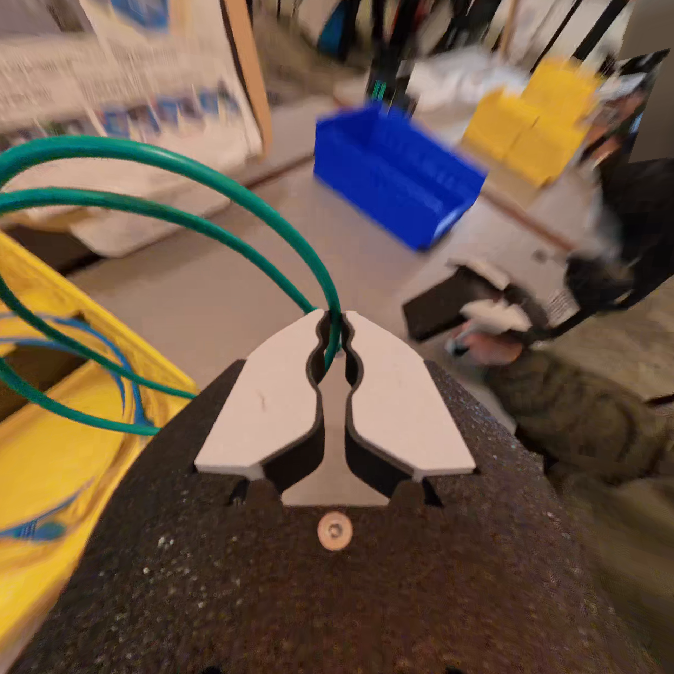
If I'm looking through this camera, how far away is the spot at (17, 268)?
Options: 0.149 meters | 0.278 meters
0.278 meters
What depth would a depth sensor at the camera report for the spot at (638, 262)?
Options: 0.454 meters | 0.962 meters
0.962 meters
Distance of the spot at (440, 242) from the lens?
Options: 0.347 meters | 1.653 meters | 0.584 meters | 0.982 meters
0.584 meters
Looking at this photo, what's the depth of the spot at (616, 136)?
Options: 1.726 meters | 0.453 meters | 0.885 meters
0.885 meters
Report the depth value at the spot at (169, 298).
Options: 0.771 meters | 0.372 meters | 1.596 meters
0.372 meters
The spot at (257, 352) — depth?
Options: 0.098 meters | 0.066 meters
0.098 meters
If I'm looking through this camera, how far away is the spot at (379, 418)?
Options: 0.039 meters | 0.142 meters | 0.075 meters | 0.020 meters
0.075 meters
